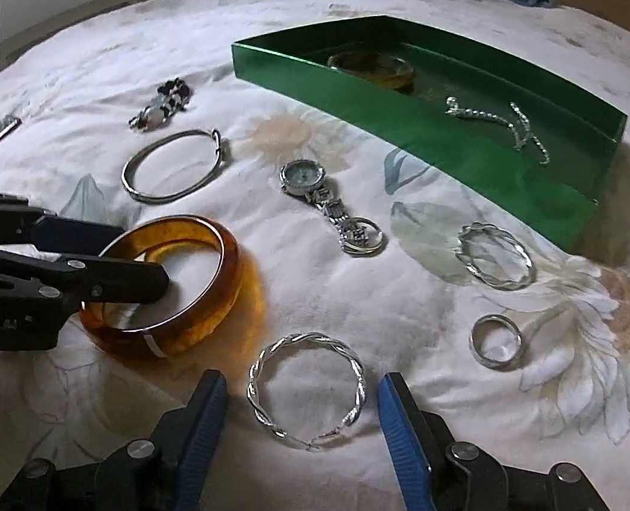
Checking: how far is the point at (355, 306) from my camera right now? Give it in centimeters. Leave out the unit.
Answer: 13.3
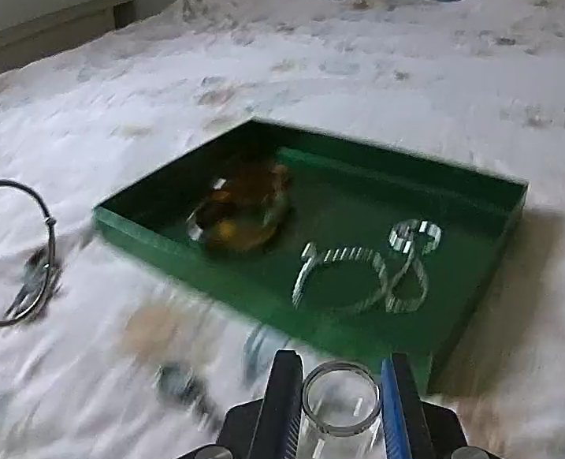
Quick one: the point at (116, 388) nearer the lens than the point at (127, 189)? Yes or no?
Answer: yes
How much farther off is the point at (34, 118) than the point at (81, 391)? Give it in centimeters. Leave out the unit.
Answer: 46.4
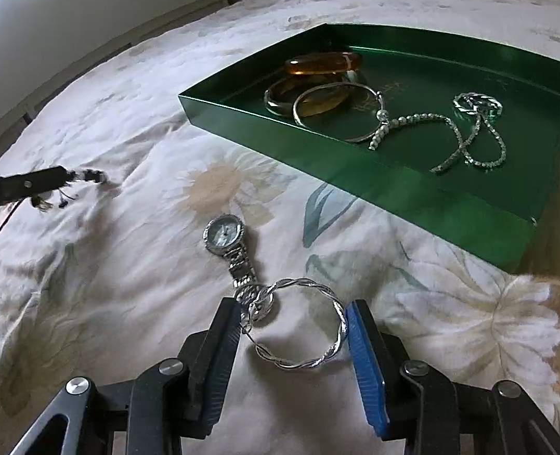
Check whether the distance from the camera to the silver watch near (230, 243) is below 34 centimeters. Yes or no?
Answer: yes
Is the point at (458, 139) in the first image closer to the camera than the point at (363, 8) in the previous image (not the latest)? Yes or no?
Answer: yes
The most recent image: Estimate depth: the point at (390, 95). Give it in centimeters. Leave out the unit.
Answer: 23.6
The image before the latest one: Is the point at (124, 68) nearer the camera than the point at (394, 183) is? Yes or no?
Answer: no
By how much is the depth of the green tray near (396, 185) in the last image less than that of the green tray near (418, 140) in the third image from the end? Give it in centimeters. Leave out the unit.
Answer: 5.6
